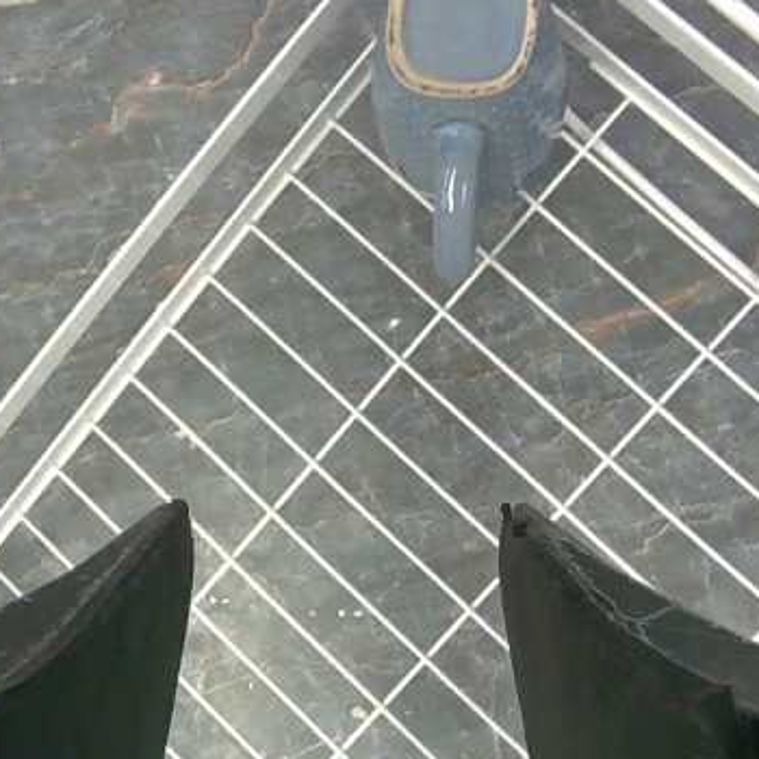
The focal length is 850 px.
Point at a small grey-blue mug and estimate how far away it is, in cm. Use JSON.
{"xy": [471, 55], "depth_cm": 23.8}
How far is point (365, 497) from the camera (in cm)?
38.2
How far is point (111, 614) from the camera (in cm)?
9.9
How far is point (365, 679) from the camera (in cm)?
38.4
